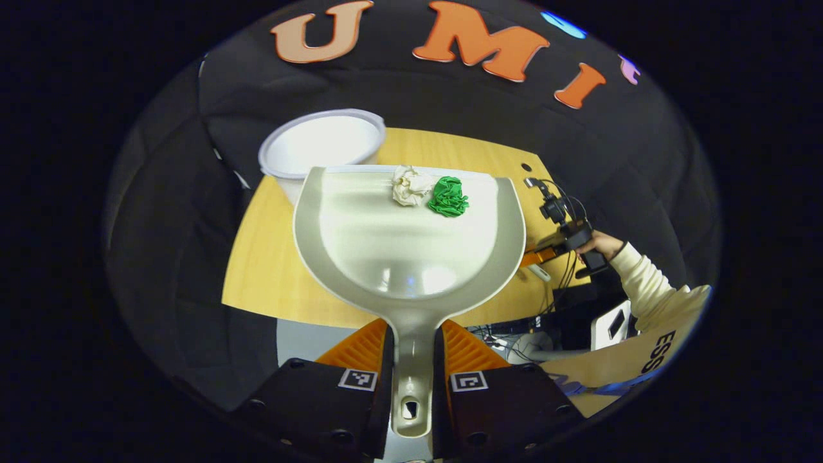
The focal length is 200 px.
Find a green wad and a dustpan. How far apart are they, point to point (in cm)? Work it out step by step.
Green wad: pixel (449, 197), depth ≈ 16.9 cm
Dustpan: pixel (411, 244), depth ≈ 16.5 cm
Gap in the image plane ≈ 5.6 cm
Depth gap = 16.9 - 16.5 = 0.4 cm
Straight-line distance = sqrt(gap in the image plane^2 + depth gap^2) = sqrt(5.6^2 + 0.4^2) = 5.6 cm
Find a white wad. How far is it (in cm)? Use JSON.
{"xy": [410, 185], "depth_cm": 16.0}
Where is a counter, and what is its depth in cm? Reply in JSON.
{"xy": [270, 283], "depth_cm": 37.1}
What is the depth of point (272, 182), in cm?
50.4
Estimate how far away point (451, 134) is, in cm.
69.5
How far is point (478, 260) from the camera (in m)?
0.165
